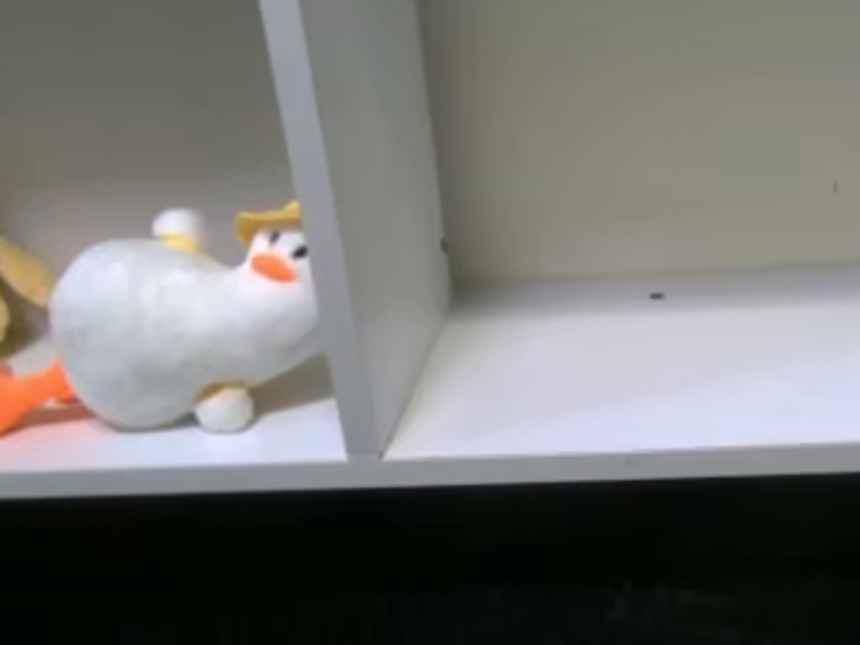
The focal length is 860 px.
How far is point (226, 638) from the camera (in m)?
0.37
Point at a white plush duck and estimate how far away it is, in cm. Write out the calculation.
Pixel: (184, 329)
Edges: (124, 241), (132, 427)
Apparent size = sqrt((132 - 124)^2 + (427 - 241)^2) = 186 px
True size: about 7.5 cm
Distance = focal length * true size / apparent size = 860 * 7.5 / 186 = 34.7 cm
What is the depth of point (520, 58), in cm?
43.2
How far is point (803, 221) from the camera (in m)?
0.47
